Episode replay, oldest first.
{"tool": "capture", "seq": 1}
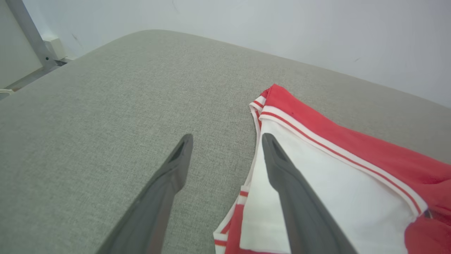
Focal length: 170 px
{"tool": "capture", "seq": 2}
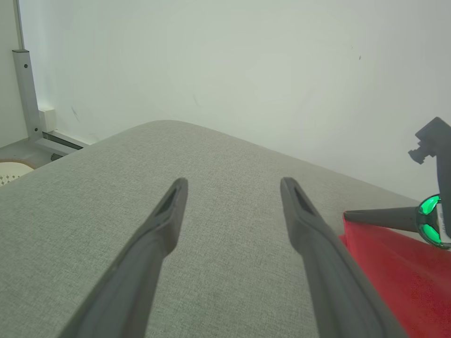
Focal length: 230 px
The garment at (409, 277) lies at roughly 232 millimeters from the camera.
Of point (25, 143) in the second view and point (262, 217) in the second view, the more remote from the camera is point (25, 143) in the second view.
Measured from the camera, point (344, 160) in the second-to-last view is 174 millimeters away.
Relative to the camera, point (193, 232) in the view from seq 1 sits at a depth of 132 millimeters.
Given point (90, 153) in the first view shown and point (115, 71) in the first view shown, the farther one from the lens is point (115, 71) in the first view shown.
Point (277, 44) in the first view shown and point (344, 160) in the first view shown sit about 462 millimeters from each other.
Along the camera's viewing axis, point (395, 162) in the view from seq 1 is 178 millimeters out.
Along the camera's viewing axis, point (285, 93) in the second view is 623 millimeters out.
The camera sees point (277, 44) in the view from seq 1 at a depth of 520 millimeters.
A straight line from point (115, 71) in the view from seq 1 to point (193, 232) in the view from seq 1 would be 248 millimeters long.
